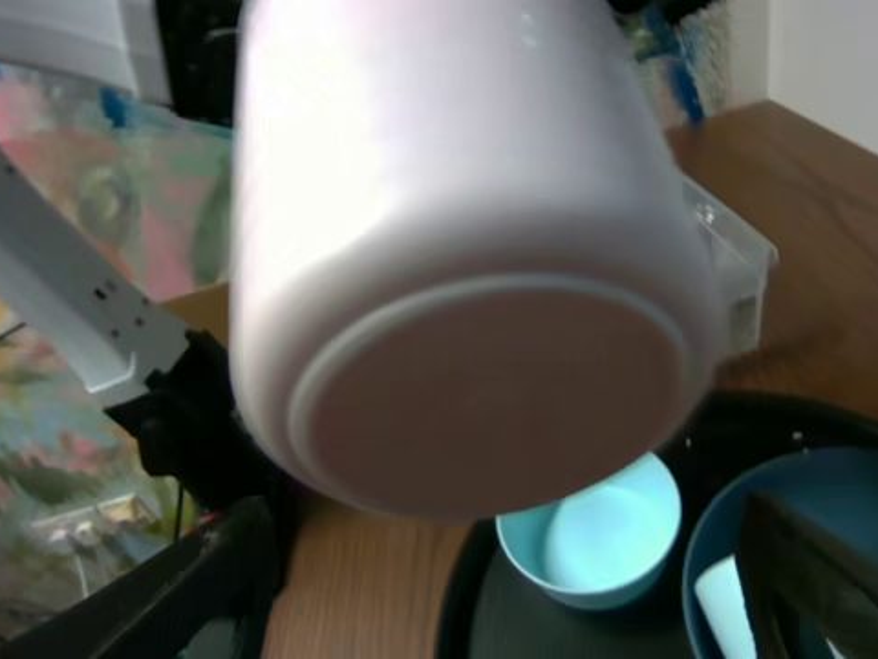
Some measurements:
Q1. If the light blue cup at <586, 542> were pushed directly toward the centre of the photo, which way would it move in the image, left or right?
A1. Left

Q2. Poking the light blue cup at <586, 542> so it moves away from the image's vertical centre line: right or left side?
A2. Left

